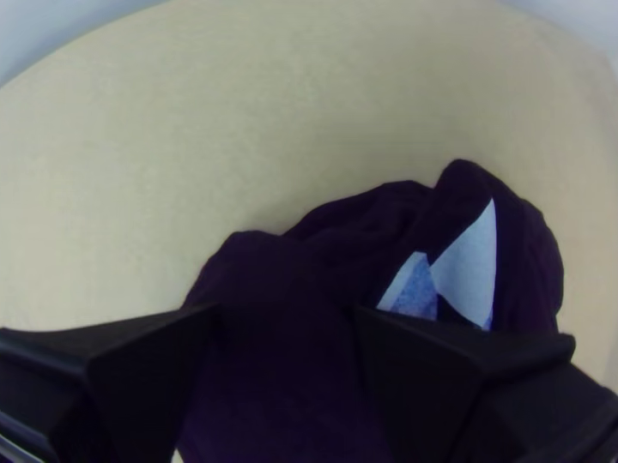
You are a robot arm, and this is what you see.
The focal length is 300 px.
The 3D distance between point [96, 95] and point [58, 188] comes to 0.09 m.
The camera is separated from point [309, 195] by 0.20 m.
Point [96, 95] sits 0.20 m from the camera.
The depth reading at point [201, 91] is 0.20 m.
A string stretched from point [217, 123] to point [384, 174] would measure 0.13 m.
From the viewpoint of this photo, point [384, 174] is 0.21 m away.
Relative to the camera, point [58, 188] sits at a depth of 0.19 m.
